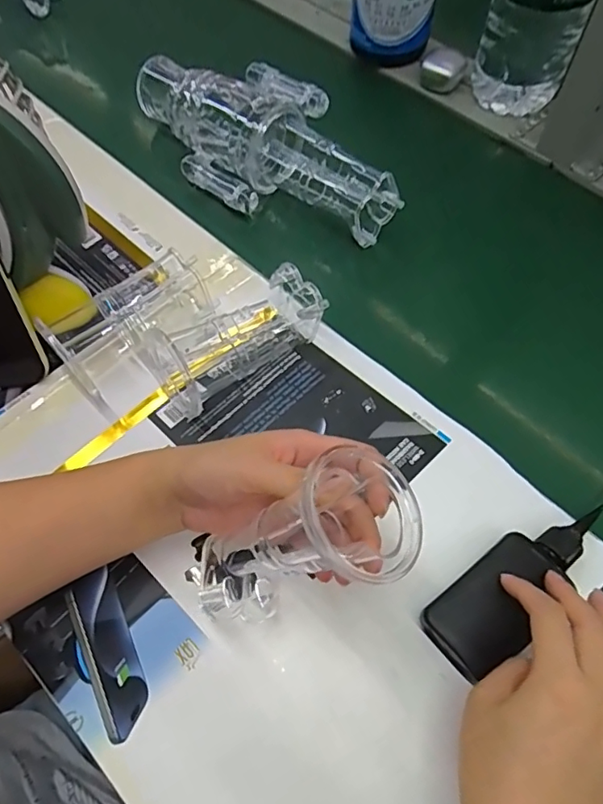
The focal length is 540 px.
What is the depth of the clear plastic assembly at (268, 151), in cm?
50.8
